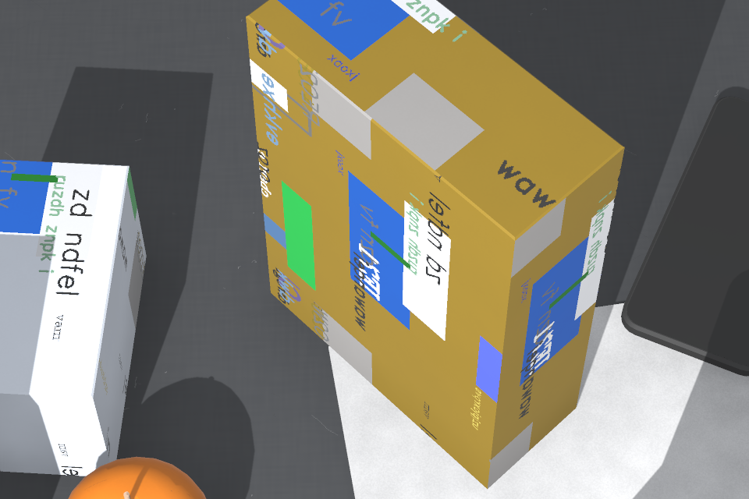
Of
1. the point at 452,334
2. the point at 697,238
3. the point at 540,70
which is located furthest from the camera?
the point at 540,70

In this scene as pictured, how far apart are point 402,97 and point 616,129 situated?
0.917ft

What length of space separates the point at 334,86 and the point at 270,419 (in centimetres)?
22.0

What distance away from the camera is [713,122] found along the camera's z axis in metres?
0.99

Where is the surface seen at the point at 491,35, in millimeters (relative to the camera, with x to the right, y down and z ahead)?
(62, -113, 1032)

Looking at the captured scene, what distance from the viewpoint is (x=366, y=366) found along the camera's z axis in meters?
0.91

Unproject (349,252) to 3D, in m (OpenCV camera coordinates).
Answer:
(-0.011, 0.001, 0.837)

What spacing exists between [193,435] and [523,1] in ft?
1.00

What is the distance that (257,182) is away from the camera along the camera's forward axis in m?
0.98

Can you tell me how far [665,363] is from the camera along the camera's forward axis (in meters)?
0.93

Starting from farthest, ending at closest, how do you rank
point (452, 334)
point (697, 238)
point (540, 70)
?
1. point (540, 70)
2. point (697, 238)
3. point (452, 334)

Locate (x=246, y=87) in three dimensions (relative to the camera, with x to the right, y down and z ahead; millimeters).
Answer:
(-67, -84, 1014)

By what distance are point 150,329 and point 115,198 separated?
0.08 metres

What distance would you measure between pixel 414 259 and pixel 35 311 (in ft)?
0.58

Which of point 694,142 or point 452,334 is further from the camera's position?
point 694,142

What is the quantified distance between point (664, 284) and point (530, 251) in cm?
22.4

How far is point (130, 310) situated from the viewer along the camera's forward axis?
3.014 feet

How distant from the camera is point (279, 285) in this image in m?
0.93

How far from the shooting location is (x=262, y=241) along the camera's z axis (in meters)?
0.96

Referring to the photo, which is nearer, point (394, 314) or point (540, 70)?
point (394, 314)

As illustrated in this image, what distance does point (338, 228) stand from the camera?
2.722 feet

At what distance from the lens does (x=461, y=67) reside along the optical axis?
75.2cm
